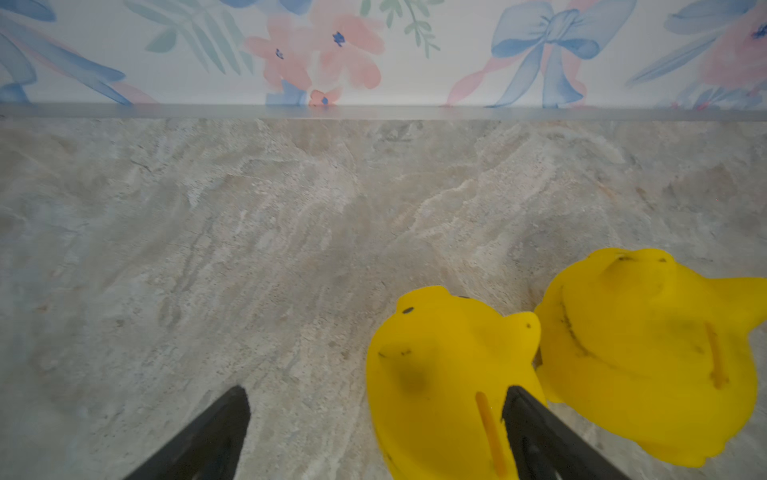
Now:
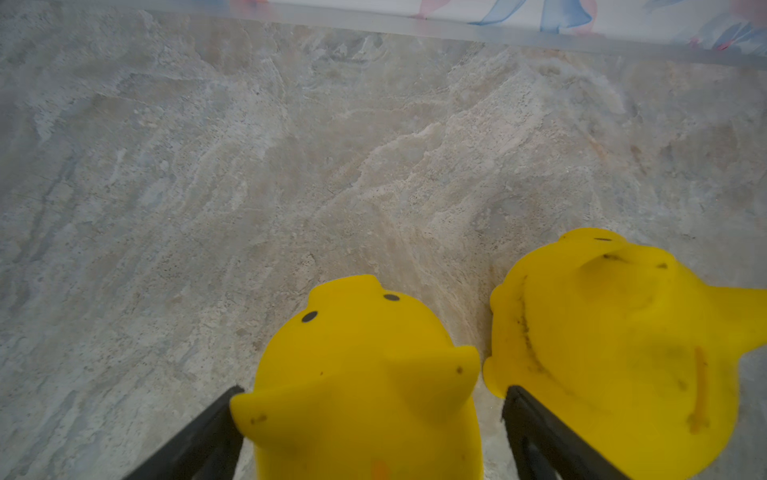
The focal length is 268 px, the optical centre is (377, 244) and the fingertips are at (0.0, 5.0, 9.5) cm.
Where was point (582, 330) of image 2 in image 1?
[613, 317]
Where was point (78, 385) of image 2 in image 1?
[212, 385]
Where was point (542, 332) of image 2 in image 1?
[582, 325]
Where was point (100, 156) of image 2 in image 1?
[229, 216]
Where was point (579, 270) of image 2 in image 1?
[603, 273]
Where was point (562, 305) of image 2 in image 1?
[594, 300]
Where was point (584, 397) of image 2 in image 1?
[625, 368]
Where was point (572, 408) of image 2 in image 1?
[617, 378]
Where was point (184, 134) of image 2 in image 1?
[286, 198]
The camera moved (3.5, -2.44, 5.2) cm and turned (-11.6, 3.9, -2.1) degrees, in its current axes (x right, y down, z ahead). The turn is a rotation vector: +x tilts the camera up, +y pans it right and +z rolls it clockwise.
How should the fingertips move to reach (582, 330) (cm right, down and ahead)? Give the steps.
In image 1: (613, 317)
Lens distortion: small
Corrected for the turn = (613, 317) rotated by (11.6, -3.9, 2.1) degrees = (573, 266)
Shift in y = 266 - 330 = -64 px
Pixels from centre = 266 - 244 = 22 px
Depth = (focal length × move down - pixels from centre × move ahead) / shift = (268 × (-2.44) - 22 × 5.2) / (-64) = (-653.92 - 114.4) / (-64) = -768.32 / (-64) = 12.0 cm
Right of the camera ≈ 9.2 cm
Down from the camera ≈ 3.6 cm
Offset = (right, down, depth) - fingertips = (9.2, 3.6, 12.0) - (0.0, 5.0, 9.5) = (9.2, -1.4, 2.5) cm
Is that point where the fingertips would close? no
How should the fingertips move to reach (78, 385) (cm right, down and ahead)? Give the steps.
In image 1: (212, 385)
Lens distortion: small
Corrected for the turn = (212, 385) rotated by (11.6, -3.9, 2.1) degrees = (196, 320)
Shift in x = 196 - 78 = 118 px
Pixels from centre = 196 - 377 = -181 px
Depth = (focal length × move right - pixels from centre × move ahead) / shift = (268 × 3.5 - (-181) × 5.2) / 118 = (938 - (-941.2)) / 118 = 1879.2 / 118 = 15.9 cm
Right of the camera ≈ -17.9 cm
Down from the camera ≈ 7.8 cm
Offset = (right, down, depth) - fingertips = (-17.9, 7.8, 15.9) - (0.0, 5.0, 9.5) = (-17.9, 2.8, 6.4) cm
Is that point where the fingertips would close? no
